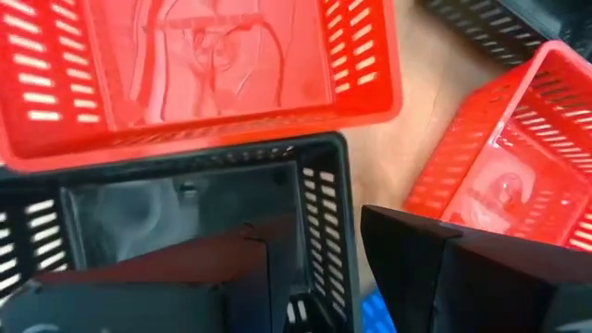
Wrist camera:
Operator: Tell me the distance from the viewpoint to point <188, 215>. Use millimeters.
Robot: It's about 172mm away.
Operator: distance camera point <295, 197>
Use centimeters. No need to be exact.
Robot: The depth is 19cm.
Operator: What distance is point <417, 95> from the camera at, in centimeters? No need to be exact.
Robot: Roughly 20cm from the viewpoint.
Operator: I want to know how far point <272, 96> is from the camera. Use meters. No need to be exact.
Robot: The camera is 0.18m from point <272, 96>.
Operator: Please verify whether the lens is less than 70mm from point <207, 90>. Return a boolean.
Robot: false
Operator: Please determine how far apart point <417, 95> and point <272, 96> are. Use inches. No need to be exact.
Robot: About 4in.
